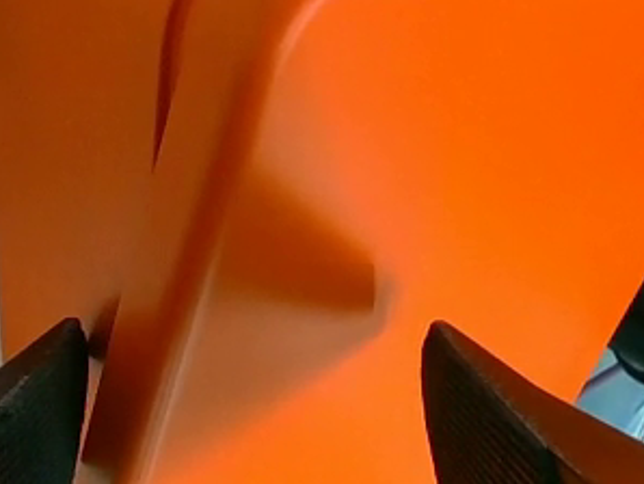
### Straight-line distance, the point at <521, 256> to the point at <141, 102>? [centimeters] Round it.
approximately 9 centimeters

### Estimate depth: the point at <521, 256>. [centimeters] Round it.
approximately 17 centimeters

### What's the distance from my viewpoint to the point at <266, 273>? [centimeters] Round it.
approximately 12 centimeters

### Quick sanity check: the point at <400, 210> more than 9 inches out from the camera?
no

